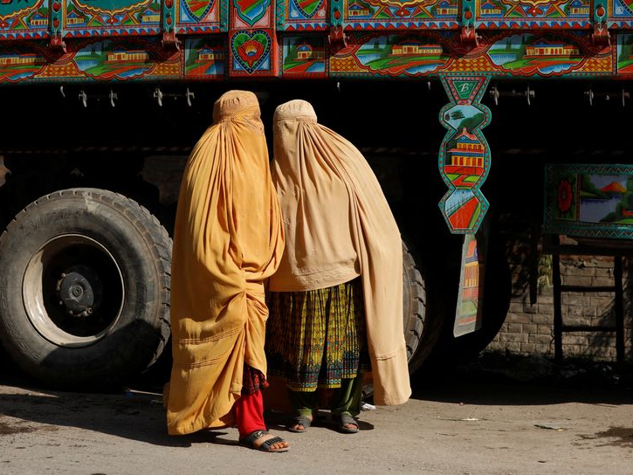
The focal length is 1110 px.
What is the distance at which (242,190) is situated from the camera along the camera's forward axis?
5227 mm

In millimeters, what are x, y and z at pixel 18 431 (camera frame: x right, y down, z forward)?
(-1478, 964, 5525)

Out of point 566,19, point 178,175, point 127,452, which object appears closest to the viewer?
point 127,452

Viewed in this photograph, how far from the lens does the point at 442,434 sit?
5804 mm

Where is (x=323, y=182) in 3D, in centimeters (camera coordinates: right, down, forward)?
(3, -28, 555)

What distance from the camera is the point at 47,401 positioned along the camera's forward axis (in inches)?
255

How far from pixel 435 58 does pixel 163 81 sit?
5.40ft

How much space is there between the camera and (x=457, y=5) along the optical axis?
20.2 feet

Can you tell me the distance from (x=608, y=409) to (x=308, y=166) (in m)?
2.48

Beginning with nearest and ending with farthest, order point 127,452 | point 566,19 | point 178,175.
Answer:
point 127,452 < point 566,19 < point 178,175

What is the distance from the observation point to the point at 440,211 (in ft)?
22.4

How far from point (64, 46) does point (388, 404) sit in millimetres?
2981

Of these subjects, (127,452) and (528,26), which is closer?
(127,452)

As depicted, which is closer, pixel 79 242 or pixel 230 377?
pixel 230 377

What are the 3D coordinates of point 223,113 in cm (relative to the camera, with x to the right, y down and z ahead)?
(-45, -61, 546)

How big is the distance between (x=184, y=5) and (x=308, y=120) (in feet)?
4.46

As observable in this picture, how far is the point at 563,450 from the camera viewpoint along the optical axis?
5378 millimetres

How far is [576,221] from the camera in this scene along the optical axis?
20.6 ft

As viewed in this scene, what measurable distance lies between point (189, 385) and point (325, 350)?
77 cm

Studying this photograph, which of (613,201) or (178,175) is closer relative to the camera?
(613,201)

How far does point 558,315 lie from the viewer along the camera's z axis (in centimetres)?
740

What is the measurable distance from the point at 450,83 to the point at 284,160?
1.19 meters

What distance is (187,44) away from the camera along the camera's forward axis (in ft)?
21.7
